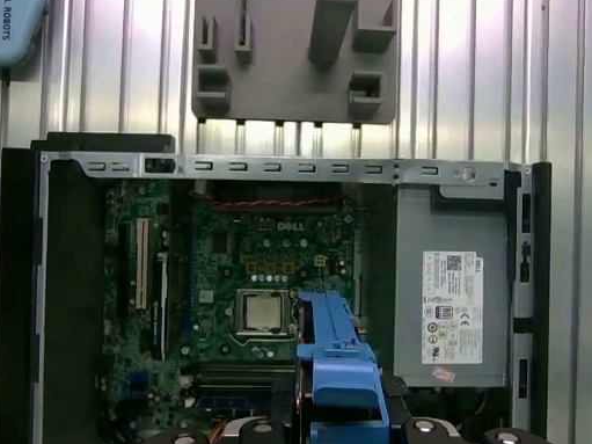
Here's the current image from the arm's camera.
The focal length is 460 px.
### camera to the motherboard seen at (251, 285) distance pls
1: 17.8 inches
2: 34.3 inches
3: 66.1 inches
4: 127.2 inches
1

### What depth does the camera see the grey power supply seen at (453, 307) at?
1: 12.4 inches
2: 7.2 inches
1

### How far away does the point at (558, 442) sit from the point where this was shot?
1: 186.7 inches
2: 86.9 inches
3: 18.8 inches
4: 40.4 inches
3

